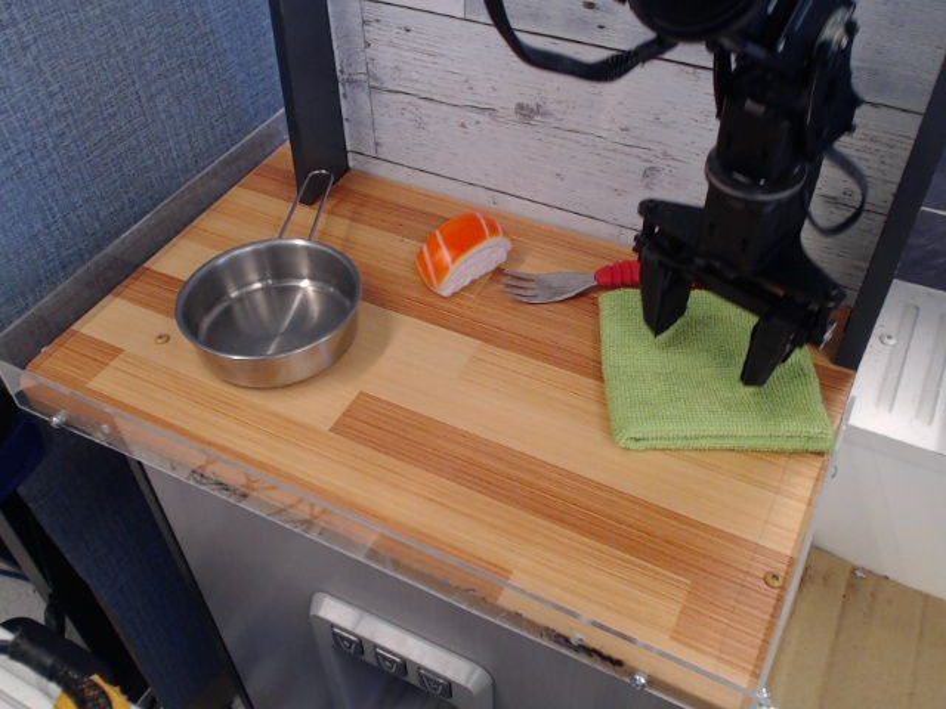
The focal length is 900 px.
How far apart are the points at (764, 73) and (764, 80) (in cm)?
0.5
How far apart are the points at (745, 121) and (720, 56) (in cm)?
2.7
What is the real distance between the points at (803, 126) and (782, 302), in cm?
8.9
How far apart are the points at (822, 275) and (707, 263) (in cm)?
5.5
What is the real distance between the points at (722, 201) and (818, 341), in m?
0.078
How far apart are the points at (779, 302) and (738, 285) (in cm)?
2.0
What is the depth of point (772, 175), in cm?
35.6
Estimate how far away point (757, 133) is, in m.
0.348
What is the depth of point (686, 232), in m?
0.414
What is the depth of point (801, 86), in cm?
34.9
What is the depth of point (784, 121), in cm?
33.7
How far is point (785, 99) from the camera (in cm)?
34.4
